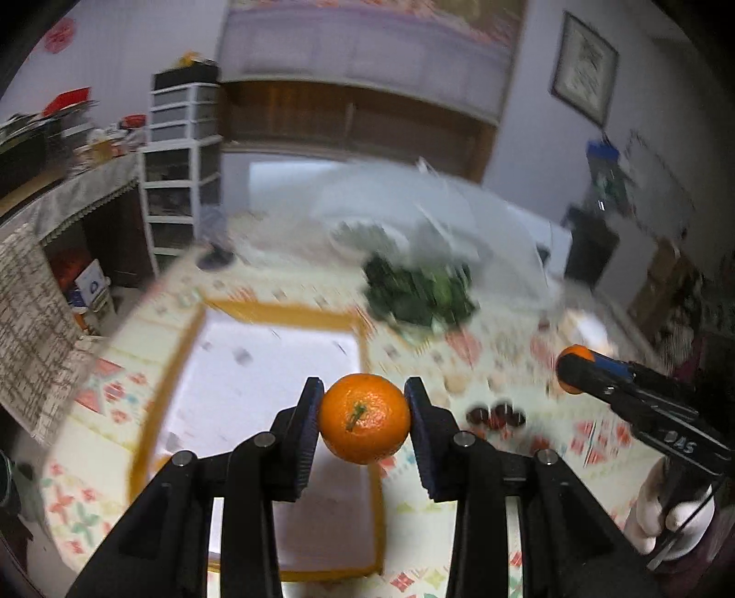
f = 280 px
The z-distance from the camera to the spot at pixel <472, 337> is 46.8 cm.
Comparing how far the tray at pixel <280, 314> and the mandarin at pixel <364, 417> are from the camera, the farther is the tray.
The mandarin at pixel <364, 417> lies at a distance from the tray at pixel <280, 314> of about 30.5 cm.
In the depth comparison of the spot at pixel <469, 274> and the spot at pixel <299, 544>, the closer one is the spot at pixel <299, 544>.
The range from the camera to the spot at pixel <481, 359> is 42.9 cm.
